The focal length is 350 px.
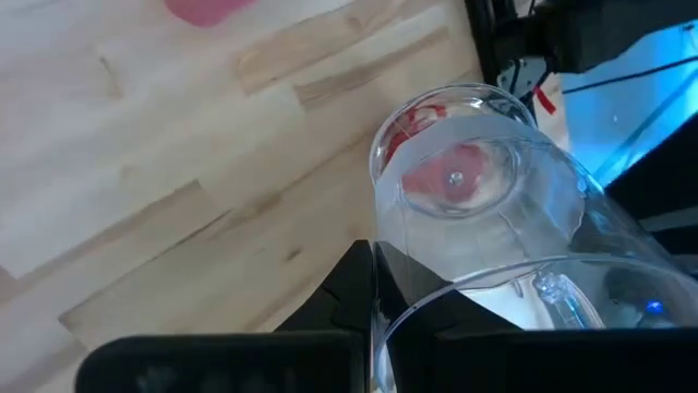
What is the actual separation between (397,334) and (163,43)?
32.4 centimetres

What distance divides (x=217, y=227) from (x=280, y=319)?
0.443ft

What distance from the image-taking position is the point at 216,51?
1.072 ft

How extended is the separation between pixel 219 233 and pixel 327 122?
0.543 feet

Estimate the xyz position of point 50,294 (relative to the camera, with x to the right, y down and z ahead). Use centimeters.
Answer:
(-24.6, 8.1, 29.1)

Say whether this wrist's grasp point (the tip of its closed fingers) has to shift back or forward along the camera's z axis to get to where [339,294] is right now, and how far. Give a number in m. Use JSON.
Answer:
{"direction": "back", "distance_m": 0.038}

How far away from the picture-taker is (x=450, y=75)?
1.596 ft

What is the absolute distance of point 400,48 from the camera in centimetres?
43.5

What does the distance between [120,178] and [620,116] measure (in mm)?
3296

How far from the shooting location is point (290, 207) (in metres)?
0.39

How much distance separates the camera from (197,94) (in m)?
0.32

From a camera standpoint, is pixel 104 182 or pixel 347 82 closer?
pixel 104 182

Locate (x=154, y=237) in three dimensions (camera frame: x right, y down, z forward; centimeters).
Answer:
(-17.8, 3.8, 32.5)

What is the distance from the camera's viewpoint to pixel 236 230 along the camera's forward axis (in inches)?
14.35

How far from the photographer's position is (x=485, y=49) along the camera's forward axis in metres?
0.50

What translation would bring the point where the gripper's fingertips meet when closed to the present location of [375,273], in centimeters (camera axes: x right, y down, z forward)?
(-0.3, 0.1, -1.7)

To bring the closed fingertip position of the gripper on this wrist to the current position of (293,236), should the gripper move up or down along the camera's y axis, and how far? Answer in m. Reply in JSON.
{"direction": "down", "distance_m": 0.026}

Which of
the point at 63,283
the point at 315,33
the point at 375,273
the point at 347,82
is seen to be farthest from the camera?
the point at 347,82

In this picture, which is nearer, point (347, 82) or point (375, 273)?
point (375, 273)

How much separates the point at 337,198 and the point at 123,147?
22.1 centimetres

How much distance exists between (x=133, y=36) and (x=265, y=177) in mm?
166

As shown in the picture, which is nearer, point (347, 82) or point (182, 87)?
point (182, 87)

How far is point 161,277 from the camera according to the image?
1.096 feet

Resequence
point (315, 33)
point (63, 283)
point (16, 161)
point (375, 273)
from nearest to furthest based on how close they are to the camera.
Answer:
point (375, 273), point (16, 161), point (63, 283), point (315, 33)

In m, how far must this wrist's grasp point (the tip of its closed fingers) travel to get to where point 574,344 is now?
0.07

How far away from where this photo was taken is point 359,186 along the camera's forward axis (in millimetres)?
436

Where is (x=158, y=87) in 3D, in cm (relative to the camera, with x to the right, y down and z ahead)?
(-16.5, -9.5, 30.7)
